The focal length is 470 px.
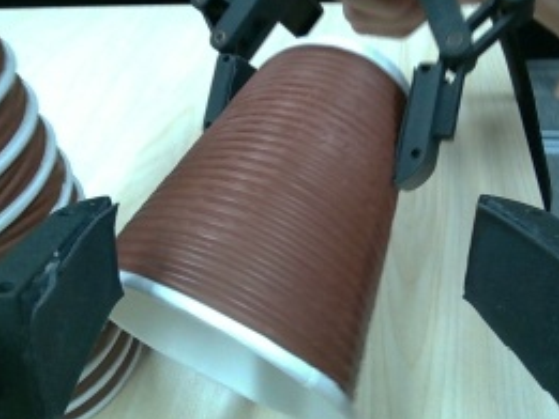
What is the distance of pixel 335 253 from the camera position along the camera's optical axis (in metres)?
0.12

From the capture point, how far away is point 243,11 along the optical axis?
6.94 inches

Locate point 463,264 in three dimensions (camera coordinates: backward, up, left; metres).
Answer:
(-0.247, -0.028, -0.094)

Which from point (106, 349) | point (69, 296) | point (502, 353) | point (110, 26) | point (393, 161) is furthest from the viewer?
point (110, 26)

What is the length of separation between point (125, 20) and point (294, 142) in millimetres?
443

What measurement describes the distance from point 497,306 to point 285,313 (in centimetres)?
4.2

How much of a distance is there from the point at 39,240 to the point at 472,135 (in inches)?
11.80

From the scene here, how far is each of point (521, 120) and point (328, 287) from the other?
27.0 cm

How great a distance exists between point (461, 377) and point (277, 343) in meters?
0.14

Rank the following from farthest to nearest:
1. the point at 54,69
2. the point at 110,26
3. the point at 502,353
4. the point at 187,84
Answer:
the point at 110,26
the point at 54,69
the point at 187,84
the point at 502,353

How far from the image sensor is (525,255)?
8.0 centimetres

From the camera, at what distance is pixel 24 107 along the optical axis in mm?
138

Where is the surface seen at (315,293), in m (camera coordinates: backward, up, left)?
(-0.112, -0.020, -0.008)

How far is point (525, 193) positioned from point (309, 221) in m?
0.21

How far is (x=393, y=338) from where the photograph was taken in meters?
0.22

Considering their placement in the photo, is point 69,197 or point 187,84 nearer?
point 69,197

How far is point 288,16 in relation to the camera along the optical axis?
0.20 m

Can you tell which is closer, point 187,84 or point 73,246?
point 73,246

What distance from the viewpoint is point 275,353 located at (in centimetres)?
10.0

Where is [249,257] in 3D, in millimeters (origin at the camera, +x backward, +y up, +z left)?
(-109, -11, 7)

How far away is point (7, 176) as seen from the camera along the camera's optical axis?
130 millimetres

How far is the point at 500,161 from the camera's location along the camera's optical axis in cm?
29.8

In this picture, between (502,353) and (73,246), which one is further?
(502,353)
